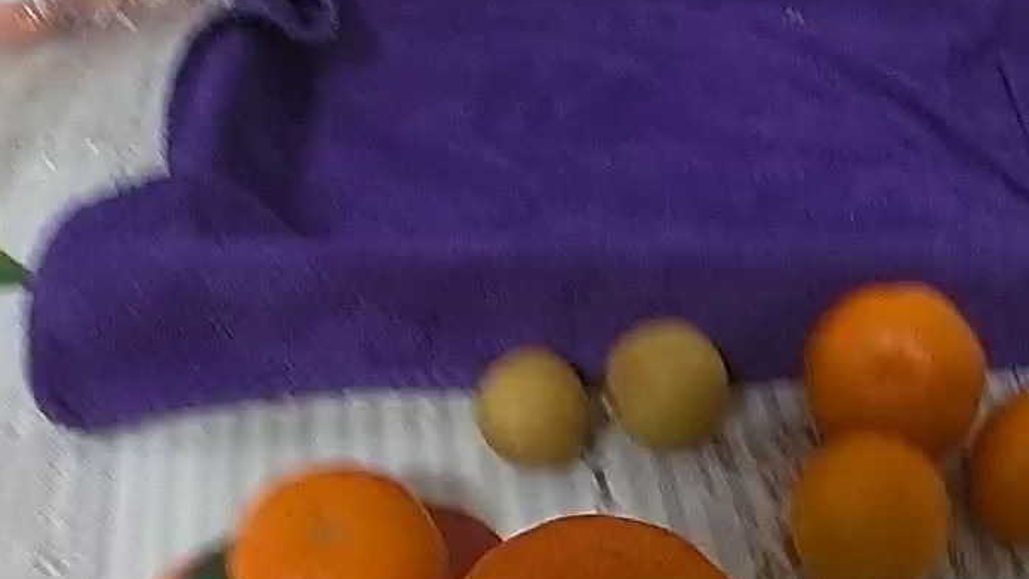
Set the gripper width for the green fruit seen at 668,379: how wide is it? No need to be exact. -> 3 cm.
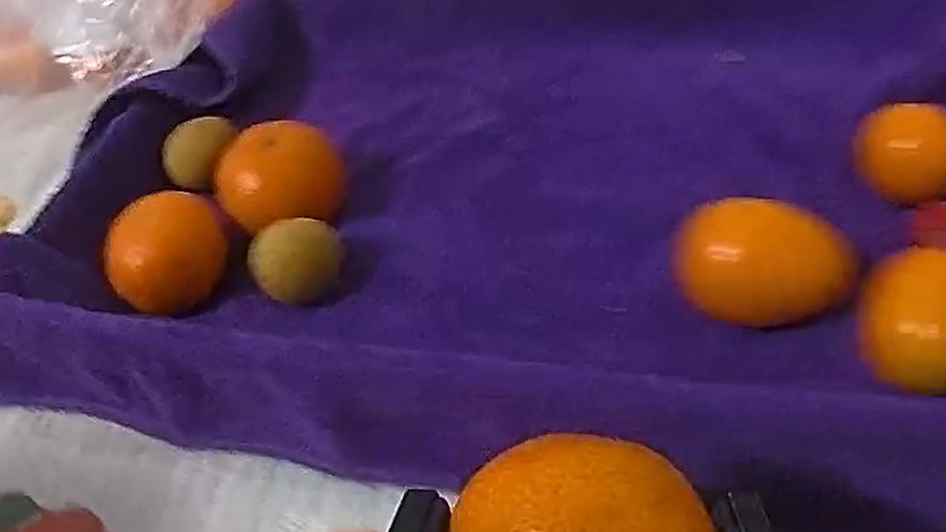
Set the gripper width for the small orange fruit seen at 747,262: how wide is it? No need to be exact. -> 3 cm.
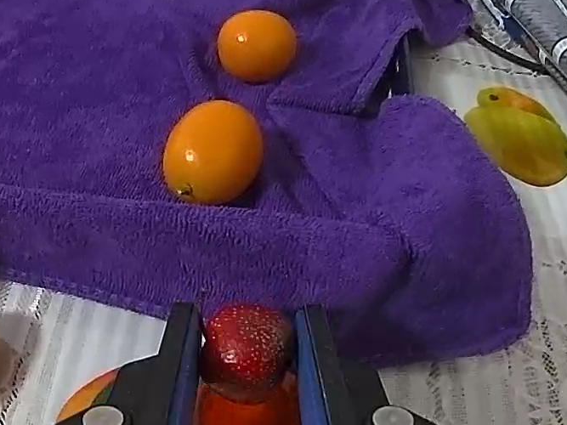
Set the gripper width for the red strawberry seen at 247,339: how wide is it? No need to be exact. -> 2 cm.
